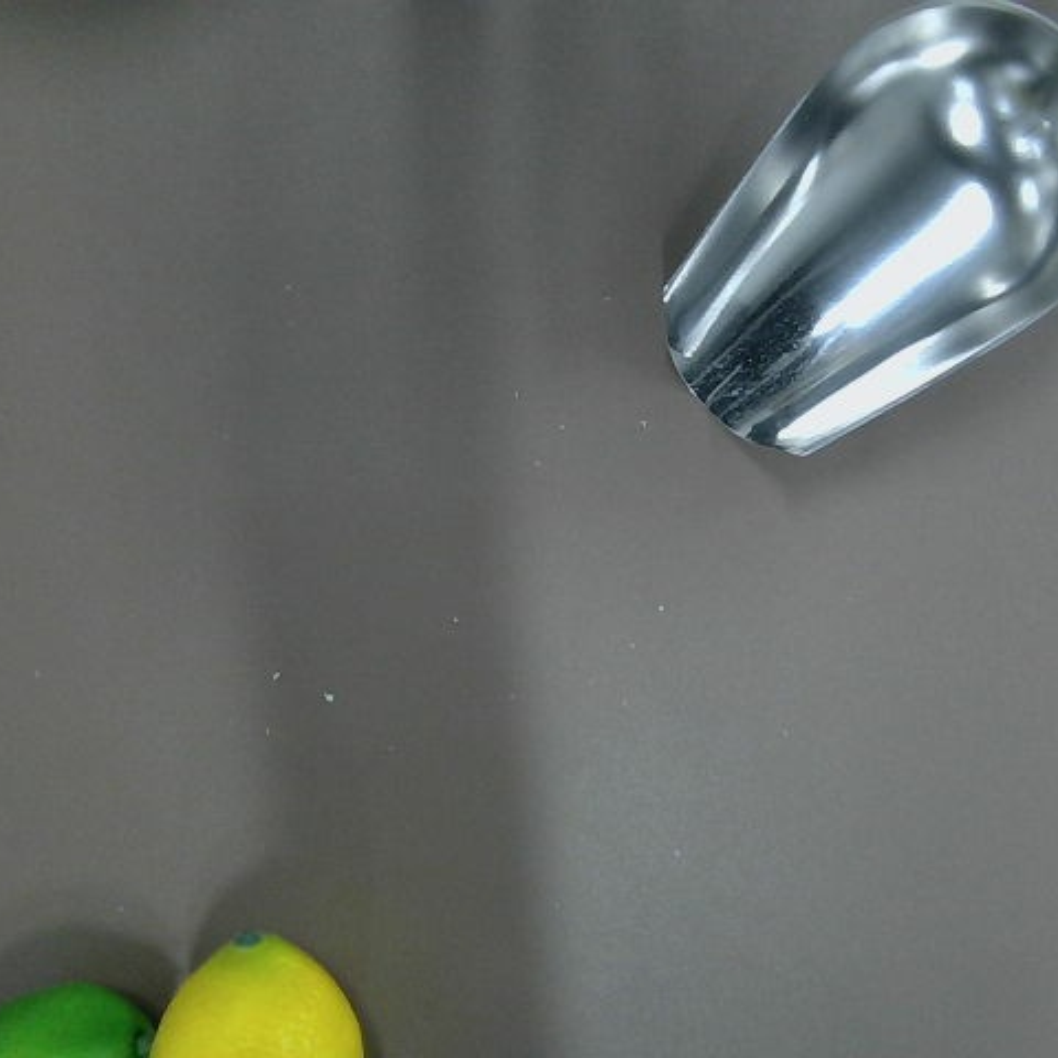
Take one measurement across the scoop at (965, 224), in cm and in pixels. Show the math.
Actual size ≈ 9.6 cm
Edge pixels: (821, 80), (1050, 309)
Size in pixels = √((1050 - 821)² + (309 - 80)²) = 324 px
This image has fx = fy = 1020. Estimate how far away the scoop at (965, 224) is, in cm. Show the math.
Distance from the camera = focal length × actual size / size in pixels = 1020 × 9.6 / 324 = 30.2 cm
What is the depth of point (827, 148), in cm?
30.7
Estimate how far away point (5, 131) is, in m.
0.333
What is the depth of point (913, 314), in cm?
31.6
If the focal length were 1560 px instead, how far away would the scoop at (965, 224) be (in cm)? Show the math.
Distance from the camera = focal length × actual size / size in pixels = 1560 × 9.6 / 324 = 46.2 cm
